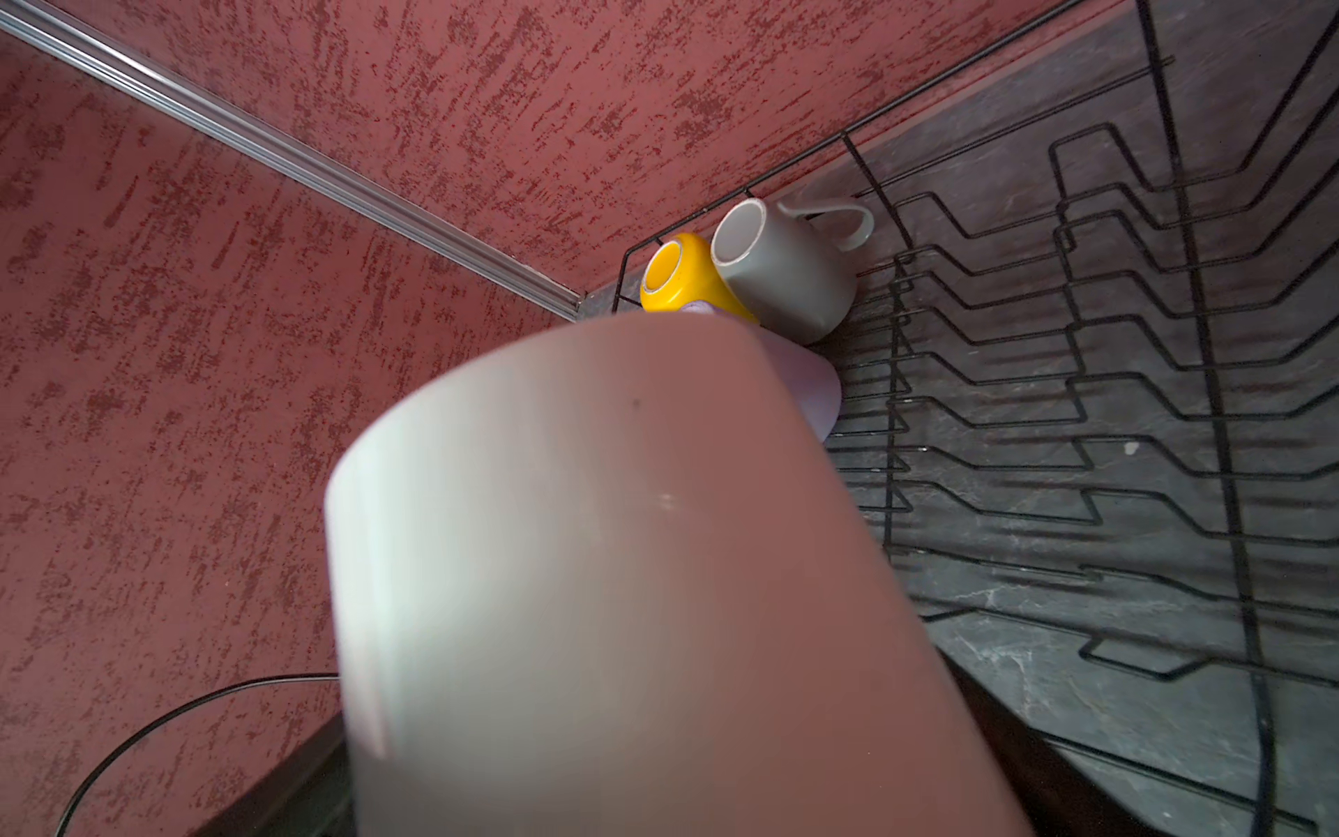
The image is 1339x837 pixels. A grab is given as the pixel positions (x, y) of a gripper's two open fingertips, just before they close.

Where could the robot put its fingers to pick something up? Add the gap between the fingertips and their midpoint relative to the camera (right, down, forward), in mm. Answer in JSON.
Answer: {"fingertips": [[881, 333], [983, 309]], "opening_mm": 69, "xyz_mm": [196, -59, 346]}

